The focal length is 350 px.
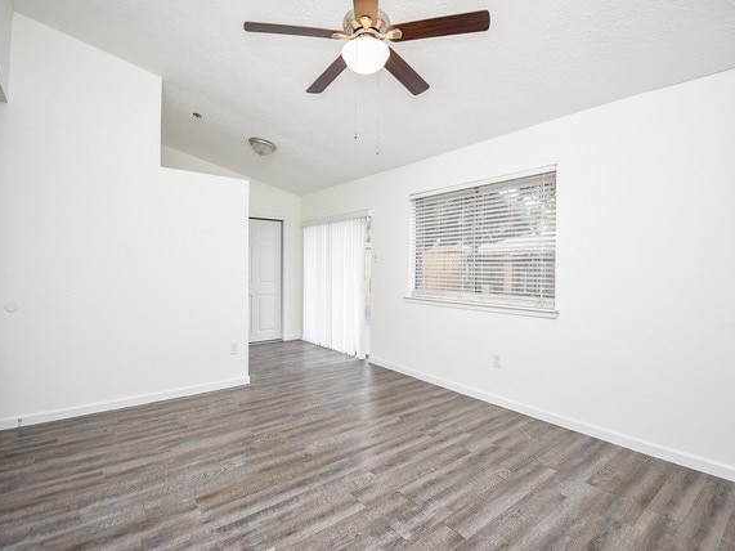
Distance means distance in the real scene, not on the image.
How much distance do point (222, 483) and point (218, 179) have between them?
2.87 meters

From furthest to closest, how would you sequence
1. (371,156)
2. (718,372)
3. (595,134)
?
1. (371,156)
2. (595,134)
3. (718,372)

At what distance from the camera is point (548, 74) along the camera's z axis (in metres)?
2.46

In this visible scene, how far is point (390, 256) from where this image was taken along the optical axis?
14.9 ft

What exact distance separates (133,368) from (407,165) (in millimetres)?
3641

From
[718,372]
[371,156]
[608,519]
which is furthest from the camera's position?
[371,156]

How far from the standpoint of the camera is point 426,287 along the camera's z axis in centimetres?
415

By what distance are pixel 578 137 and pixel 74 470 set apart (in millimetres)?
4324

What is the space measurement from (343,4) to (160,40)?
1.72 meters

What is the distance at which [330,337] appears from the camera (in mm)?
5584

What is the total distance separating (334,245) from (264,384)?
243 cm

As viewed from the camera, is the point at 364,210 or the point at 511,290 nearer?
the point at 511,290

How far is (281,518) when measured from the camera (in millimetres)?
1795

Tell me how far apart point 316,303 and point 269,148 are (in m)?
2.59

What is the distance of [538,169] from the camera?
306 cm

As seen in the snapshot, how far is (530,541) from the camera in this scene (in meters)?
1.68

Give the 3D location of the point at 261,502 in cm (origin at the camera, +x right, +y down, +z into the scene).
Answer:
(-58, 126, 191)

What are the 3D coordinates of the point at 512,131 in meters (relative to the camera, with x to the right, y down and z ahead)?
(1.34, -1.32, 3.21)

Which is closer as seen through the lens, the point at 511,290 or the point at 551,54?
the point at 551,54

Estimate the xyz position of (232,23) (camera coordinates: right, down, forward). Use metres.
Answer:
(-1.00, -1.86, 2.56)

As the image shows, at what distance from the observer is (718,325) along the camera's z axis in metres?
2.23

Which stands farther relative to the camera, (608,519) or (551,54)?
(551,54)

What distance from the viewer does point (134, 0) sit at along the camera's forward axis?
252 centimetres
